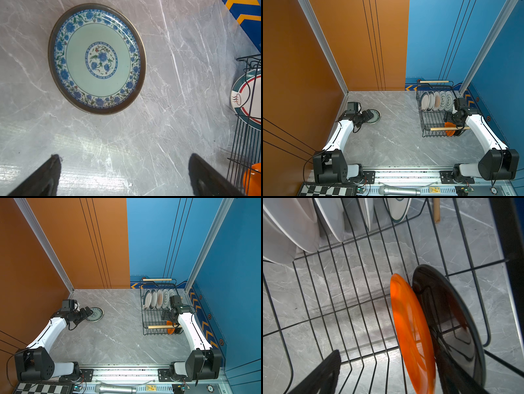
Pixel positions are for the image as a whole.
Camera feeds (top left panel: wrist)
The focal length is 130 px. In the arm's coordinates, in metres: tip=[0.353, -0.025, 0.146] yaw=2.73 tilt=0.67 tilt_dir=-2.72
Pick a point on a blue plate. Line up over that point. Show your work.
Blue plate: pixel (96, 58)
Spot straight below the gripper: (84, 121)
Error right in the picture ~ 0.015 m
Error up in the picture ~ 0.094 m
Picture right, in the arm's axes = (cos(yaw), sin(yaw)) = (cos(2.73), sin(2.73)) = (-0.916, 0.400)
Picture up, in the arm's axes = (-sin(yaw), cos(yaw)) = (-0.400, -0.916)
Move = error right * picture right + error up * picture up = 0.015 * (-0.916, 0.400) + 0.094 * (-0.400, -0.916) = (-0.051, -0.080) m
Target = tip + move = (0.353, -0.025) + (-0.051, -0.080) = (0.302, -0.105) m
Distance to move = sqrt((-0.051)**2 + (-0.080)**2) = 0.095 m
Lined up before the move (within 0.02 m)? 0.095 >= 0.02, so no
